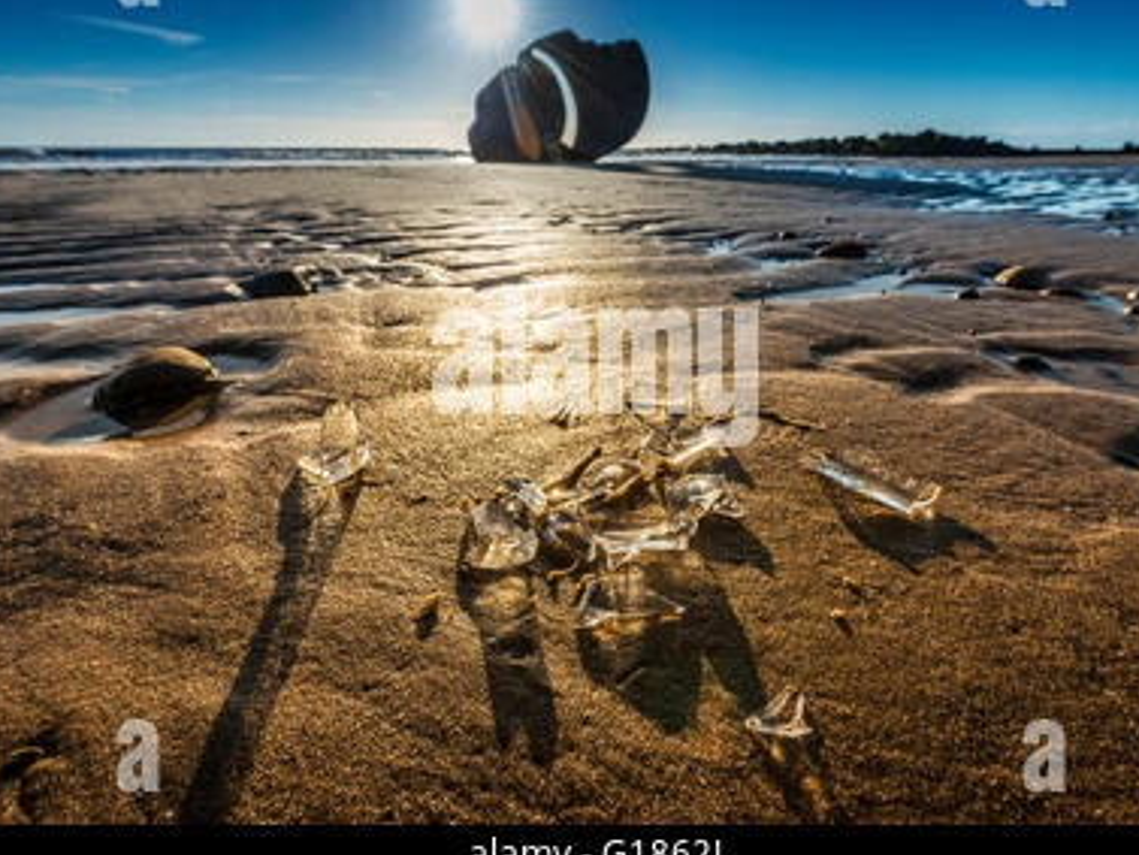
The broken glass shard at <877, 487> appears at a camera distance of 0.384 meters.
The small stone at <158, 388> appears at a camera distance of 0.491 meters.
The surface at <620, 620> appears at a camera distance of 0.309 meters.
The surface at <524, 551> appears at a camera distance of 0.342 meters.
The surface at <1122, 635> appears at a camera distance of 0.301 meters.
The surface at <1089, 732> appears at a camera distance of 0.268 meters.
